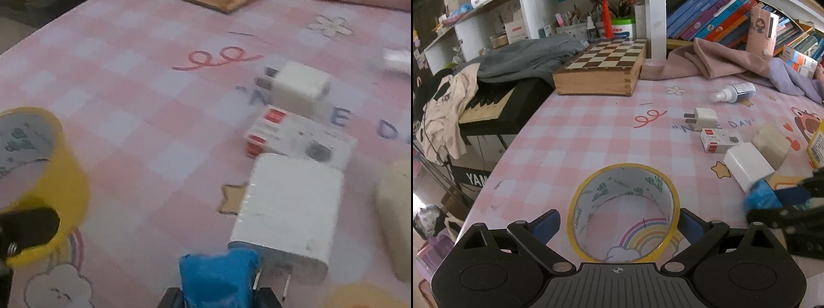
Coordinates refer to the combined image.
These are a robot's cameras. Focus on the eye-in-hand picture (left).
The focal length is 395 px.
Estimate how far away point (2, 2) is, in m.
0.424
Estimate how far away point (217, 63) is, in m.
0.270
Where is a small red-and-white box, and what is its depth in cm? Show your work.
Location: (299, 140)
Opposite edges: (249, 128), (354, 146)
Size in pixels = sqrt((354 - 249)**2 + (146 - 128)**2) = 107 px
True size ~ 5.7 cm
Depth = focal length * true size / size in pixels = 395 * 5.7 / 107 = 21.0 cm
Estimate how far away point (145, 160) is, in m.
0.224
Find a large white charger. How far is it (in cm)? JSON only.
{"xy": [291, 214], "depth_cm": 16.8}
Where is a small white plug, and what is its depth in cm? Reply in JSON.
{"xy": [301, 85], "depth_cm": 21.3}
